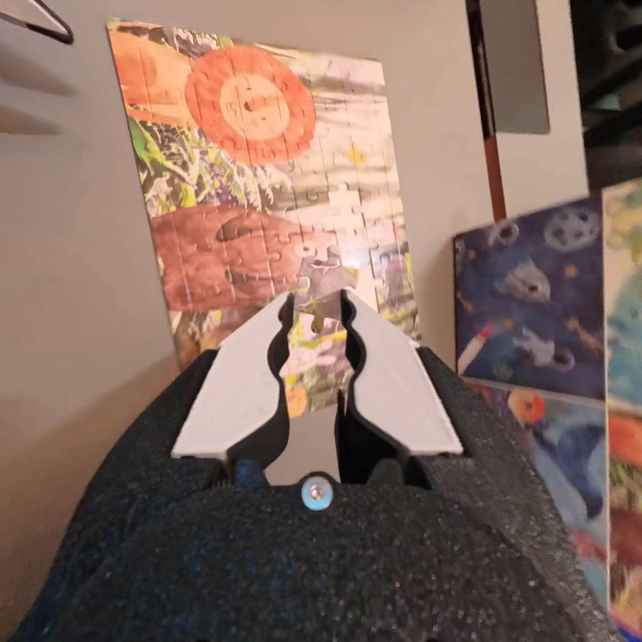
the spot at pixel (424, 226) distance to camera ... 27.2 centimeters
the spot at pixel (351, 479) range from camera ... 25.2 centimeters
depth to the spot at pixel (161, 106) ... 19.3 centimeters
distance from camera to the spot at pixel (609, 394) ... 19.1 centimeters
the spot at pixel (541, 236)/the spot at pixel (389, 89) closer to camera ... the spot at pixel (541, 236)
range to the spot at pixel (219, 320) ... 20.7 centimeters
